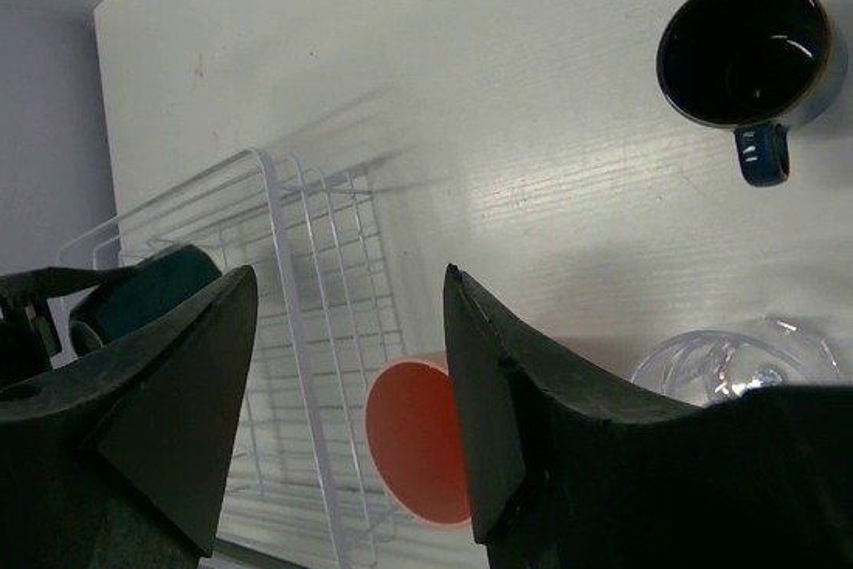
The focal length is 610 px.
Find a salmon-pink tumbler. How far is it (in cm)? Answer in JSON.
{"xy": [410, 414], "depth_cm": 35.3}
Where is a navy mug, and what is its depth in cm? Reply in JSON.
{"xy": [751, 56], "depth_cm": 30.7}
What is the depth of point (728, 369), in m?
0.328
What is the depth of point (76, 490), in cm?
6.1
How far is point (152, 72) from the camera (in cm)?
74.9
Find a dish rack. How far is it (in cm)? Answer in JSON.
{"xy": [306, 503], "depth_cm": 58.0}
